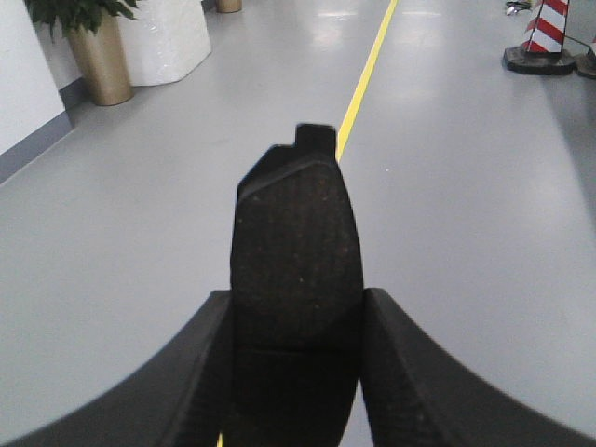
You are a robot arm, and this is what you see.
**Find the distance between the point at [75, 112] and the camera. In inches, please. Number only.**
108.7

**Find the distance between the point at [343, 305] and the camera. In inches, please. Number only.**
4.7

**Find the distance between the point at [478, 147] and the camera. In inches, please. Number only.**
84.0

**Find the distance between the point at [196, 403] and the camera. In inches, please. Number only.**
3.2

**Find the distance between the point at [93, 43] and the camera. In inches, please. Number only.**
100.5

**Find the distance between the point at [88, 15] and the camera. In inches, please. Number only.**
91.7

